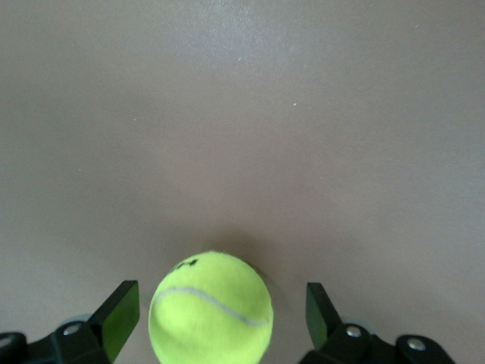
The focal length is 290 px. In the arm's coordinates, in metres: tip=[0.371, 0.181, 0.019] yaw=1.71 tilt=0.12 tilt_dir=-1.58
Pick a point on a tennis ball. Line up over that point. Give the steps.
Tennis ball: at (211, 312)
Where the gripper would land: (225, 290)
Offset right in the image ≈ -0.001 m
Offset up in the image ≈ 0.003 m
Image right, in the arm's axes = (cos(yaw), sin(yaw)) = (cos(1.71), sin(1.71)) = (-0.139, 0.990)
Image up, in the arm's axes = (-sin(yaw), cos(yaw)) = (-0.990, -0.139)
Move = offset right · image right + offset up · image up = -0.001 · (-0.139, 0.990) + 0.003 · (-0.990, -0.139) = (-0.003, -0.001) m
Goal = tip + move = (0.371, 0.181) + (-0.003, -0.001) = (0.368, 0.180) m
Length of the move = √((-0.003)² + (-0.001)²) = 0.003 m
Lined up before the move (within 0.02 m)? 0.003 < 0.02, so yes
